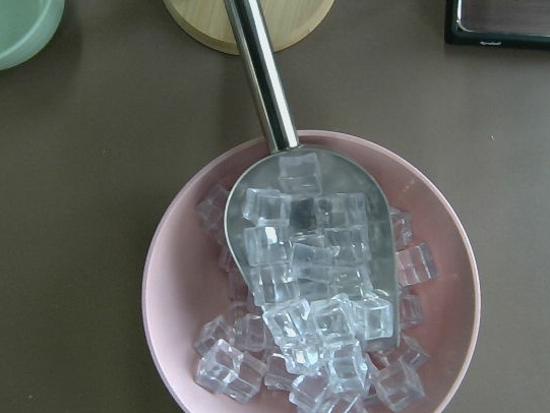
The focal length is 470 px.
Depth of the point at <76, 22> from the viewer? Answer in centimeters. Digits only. 39.0
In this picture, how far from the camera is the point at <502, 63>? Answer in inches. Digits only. 14.8
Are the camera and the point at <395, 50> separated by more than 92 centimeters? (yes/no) no
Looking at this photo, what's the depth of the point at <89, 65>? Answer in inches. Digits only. 15.2
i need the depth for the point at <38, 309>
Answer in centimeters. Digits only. 37.9
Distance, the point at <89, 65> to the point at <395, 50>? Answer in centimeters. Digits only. 24.9
